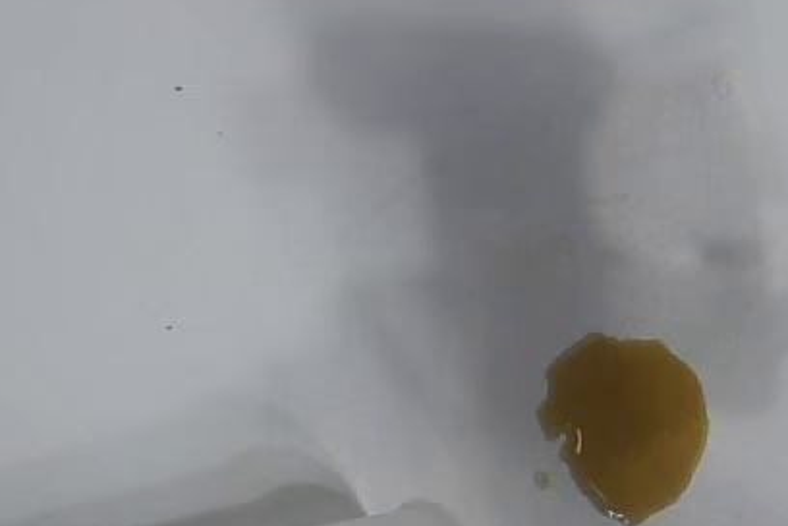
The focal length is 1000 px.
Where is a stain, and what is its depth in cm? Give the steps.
Location: (626, 426)
Opposite edges: (579, 340), (680, 496)
Span in the image = √((680 - 579)² + (496 - 340)²) = 186 px
Actual span ≈ 6.1 cm
Depth = focal length · actual span / span in the image = 1000 · 6.1 / 186 = 32.8 cm
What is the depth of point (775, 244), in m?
0.338
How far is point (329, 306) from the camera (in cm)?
27.5
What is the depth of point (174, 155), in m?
0.256
